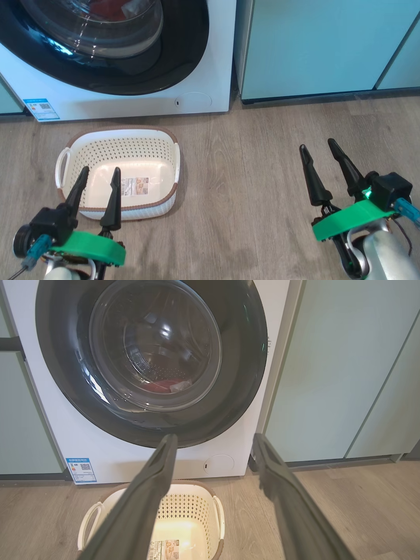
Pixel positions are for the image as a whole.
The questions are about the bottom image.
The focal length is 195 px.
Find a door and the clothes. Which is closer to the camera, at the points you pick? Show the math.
Door: pixel (245, 359), depth ≈ 49.0 cm
Clothes: pixel (162, 386), depth ≈ 54.4 cm
Compare the depths: 49.0 < 54.4
Closer: door
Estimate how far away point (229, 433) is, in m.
0.654
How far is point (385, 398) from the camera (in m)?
0.721
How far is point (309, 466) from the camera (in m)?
0.917
